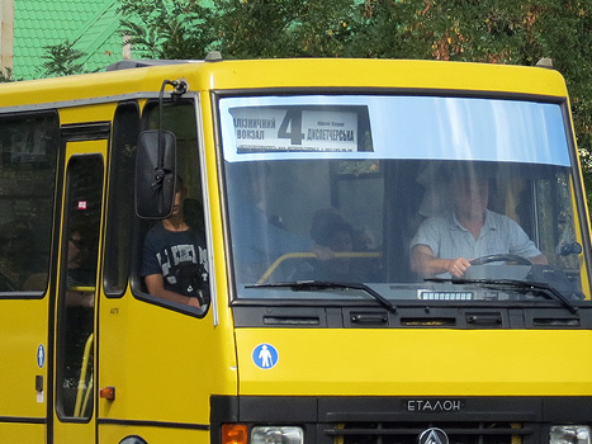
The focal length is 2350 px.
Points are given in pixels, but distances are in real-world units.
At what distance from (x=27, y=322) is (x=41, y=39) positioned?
46.7 meters

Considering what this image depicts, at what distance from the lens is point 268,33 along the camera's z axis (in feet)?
81.9

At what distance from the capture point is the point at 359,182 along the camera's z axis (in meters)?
11.8

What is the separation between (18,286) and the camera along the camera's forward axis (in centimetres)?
1323

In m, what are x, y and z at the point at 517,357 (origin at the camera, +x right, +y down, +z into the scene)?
(1.10, 0.67, 11.67)

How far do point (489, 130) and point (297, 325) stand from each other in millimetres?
1690

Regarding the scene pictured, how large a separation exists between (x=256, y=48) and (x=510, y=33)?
9.02ft

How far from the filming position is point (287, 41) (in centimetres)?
2429

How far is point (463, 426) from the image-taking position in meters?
11.6

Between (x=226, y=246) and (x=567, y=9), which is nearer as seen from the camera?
(x=226, y=246)

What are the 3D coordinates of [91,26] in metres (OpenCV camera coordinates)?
(-5.05, -4.85, 58.18)

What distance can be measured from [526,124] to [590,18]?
11409mm

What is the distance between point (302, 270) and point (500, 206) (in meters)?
1.20

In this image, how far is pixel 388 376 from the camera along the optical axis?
11.4 m

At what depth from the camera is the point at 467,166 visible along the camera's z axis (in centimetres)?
1210

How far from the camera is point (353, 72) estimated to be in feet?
39.7

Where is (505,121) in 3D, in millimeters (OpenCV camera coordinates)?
(1098, -529, 12350)

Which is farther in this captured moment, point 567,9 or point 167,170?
point 567,9

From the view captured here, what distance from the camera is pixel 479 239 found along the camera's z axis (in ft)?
39.0

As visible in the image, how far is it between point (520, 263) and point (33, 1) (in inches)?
1997

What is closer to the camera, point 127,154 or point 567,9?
point 127,154
